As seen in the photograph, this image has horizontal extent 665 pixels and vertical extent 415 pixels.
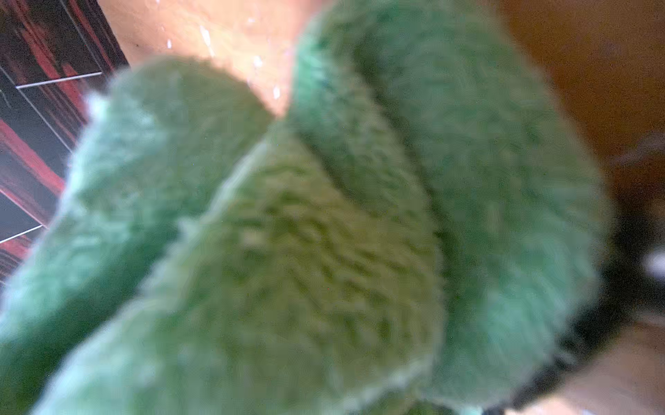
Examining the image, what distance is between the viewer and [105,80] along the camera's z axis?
1.524 feet

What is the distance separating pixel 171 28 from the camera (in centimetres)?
16.4

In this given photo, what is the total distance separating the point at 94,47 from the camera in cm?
43.3

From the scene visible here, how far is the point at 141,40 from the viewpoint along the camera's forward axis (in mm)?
245

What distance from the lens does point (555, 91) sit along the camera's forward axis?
0.057 meters

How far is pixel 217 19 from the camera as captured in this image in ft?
0.393
